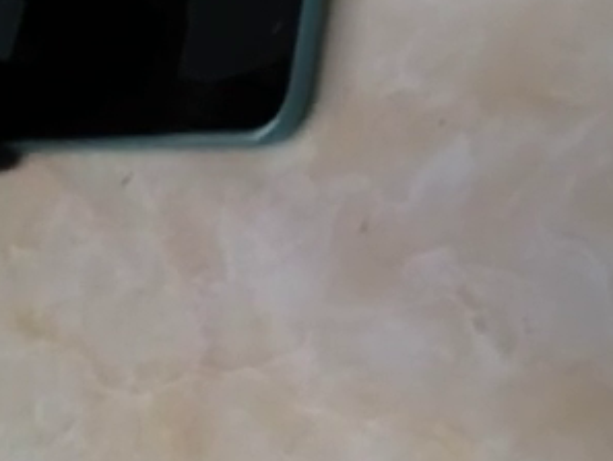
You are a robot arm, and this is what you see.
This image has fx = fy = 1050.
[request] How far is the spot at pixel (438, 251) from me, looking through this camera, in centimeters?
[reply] 22.3
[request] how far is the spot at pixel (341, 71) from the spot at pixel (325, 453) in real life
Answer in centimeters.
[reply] 9.0
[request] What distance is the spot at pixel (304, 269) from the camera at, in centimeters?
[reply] 23.9
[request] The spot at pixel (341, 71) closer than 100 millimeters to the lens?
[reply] no
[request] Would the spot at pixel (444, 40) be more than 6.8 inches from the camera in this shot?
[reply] yes
